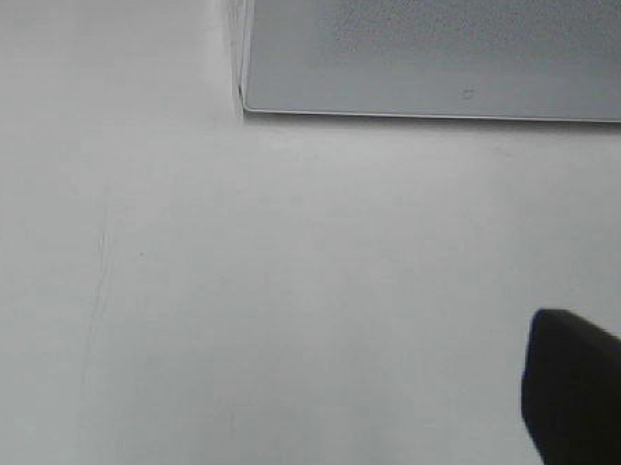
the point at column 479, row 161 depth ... 0.54 metres
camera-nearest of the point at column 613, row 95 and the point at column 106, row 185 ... the point at column 106, row 185
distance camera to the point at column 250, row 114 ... 0.55 metres
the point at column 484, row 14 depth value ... 0.49 metres
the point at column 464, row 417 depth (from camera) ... 0.40 metres
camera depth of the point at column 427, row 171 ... 0.53 metres
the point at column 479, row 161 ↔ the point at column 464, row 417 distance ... 0.22 metres
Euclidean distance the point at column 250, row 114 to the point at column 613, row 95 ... 0.28 metres
